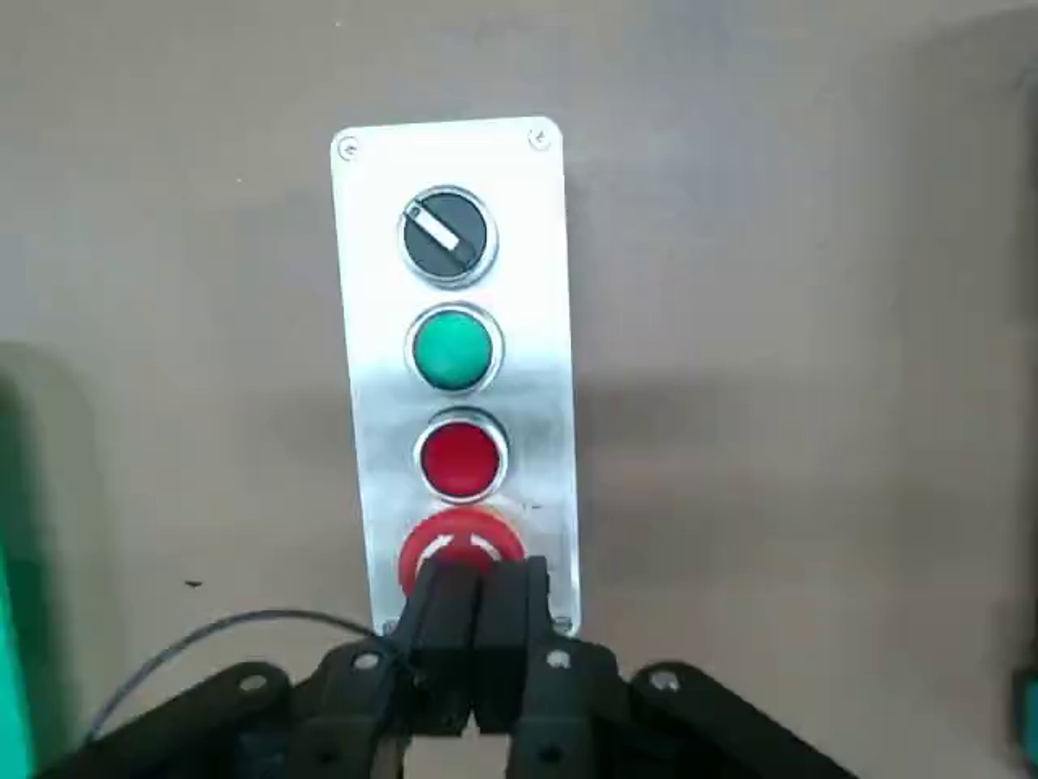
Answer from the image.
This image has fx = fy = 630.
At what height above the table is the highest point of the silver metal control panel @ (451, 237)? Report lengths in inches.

About 3.5 inches

